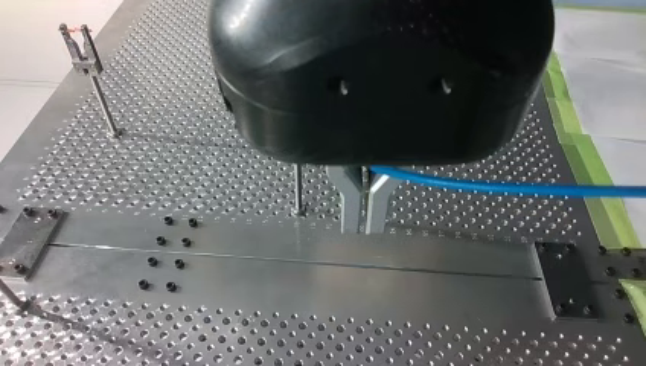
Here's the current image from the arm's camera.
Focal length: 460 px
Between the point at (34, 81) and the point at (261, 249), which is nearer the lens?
the point at (261, 249)
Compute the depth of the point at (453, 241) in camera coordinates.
56.7 cm
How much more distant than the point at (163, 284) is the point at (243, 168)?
12.4 cm
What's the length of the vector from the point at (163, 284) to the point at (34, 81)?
171.8 cm
